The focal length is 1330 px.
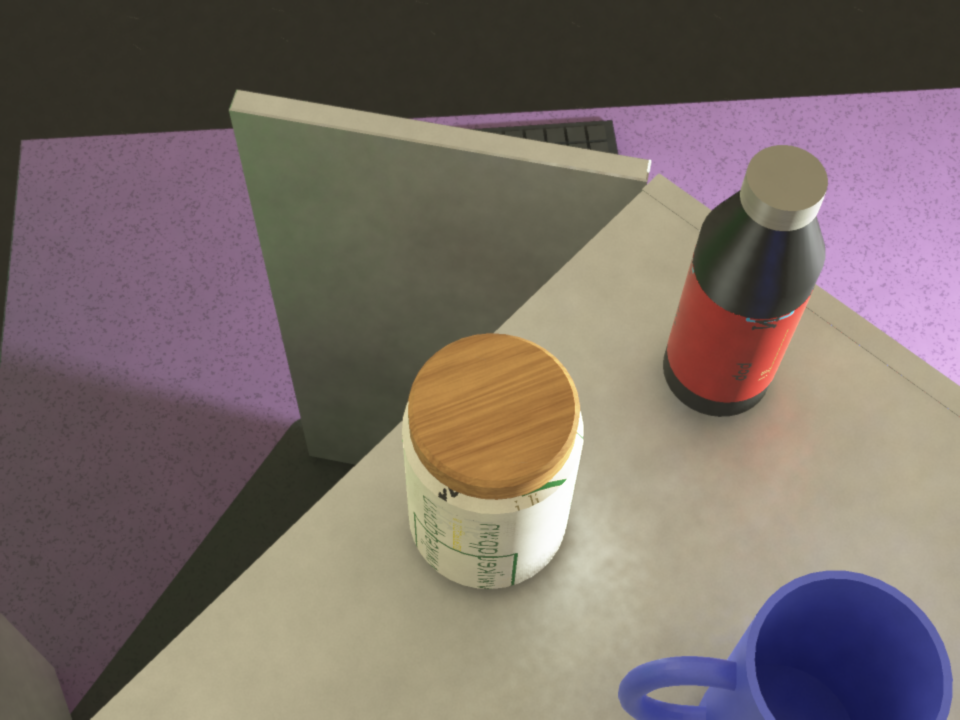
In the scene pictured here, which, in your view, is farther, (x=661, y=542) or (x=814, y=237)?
(x=661, y=542)

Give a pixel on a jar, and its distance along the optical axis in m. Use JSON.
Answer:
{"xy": [491, 459], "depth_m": 0.477}

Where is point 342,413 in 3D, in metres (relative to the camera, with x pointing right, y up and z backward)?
(-0.102, -0.040, -0.991)

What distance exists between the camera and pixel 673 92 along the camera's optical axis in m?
2.158

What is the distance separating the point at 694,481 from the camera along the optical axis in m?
0.595

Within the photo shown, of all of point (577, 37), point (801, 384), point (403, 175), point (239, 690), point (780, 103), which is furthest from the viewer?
point (577, 37)

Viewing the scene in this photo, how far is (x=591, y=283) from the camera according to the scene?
64.4 cm

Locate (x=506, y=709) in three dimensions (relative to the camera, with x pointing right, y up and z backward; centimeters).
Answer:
(1.1, -14.3, -54.5)

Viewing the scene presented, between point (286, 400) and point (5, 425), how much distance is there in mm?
229

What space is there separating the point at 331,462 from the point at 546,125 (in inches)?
14.97

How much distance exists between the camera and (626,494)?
23.29 inches

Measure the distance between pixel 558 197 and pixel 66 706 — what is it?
21.78 inches

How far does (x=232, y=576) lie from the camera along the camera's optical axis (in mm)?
1029

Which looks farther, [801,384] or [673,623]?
[801,384]

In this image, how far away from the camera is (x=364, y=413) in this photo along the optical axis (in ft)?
3.226

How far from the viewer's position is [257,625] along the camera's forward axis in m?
0.560

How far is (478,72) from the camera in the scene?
2171 mm

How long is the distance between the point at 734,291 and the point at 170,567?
2.106 ft
